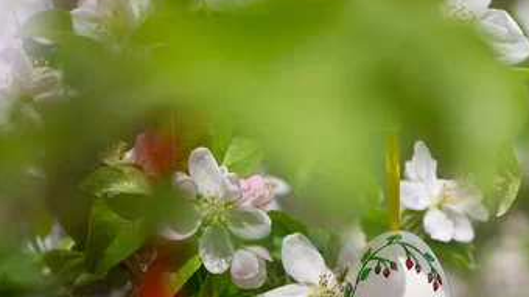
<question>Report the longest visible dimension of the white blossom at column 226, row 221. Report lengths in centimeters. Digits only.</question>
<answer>4.9</answer>
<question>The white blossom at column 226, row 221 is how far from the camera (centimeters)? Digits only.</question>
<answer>55.2</answer>
